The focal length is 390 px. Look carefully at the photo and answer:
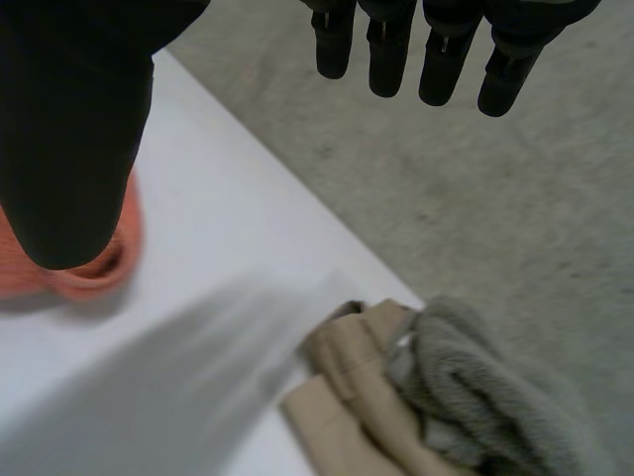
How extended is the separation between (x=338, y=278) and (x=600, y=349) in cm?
46.1

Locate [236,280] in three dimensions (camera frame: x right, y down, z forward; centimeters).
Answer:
(-7.1, 4.1, 35.8)

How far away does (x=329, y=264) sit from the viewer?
1.741 feet

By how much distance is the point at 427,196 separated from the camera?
0.659m

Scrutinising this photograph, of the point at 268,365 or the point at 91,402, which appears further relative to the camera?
the point at 268,365

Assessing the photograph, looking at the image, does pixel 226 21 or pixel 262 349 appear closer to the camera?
pixel 262 349

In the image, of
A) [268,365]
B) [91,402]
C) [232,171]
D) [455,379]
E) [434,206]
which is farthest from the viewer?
[434,206]

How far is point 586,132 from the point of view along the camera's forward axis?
0.569 m

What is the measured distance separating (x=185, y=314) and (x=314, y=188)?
46.5 centimetres

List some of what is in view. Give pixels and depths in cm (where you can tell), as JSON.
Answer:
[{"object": "beige cloth", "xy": [347, 386], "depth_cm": 28.8}, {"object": "orange towel", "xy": [88, 268]}]

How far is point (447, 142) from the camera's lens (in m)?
0.631

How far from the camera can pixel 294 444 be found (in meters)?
0.267

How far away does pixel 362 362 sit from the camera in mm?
290

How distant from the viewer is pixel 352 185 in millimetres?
694

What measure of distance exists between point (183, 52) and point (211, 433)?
718mm

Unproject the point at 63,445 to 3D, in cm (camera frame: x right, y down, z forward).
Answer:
(-11.4, 9.7, 17.7)

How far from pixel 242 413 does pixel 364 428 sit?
0.304 ft

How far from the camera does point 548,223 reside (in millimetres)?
610
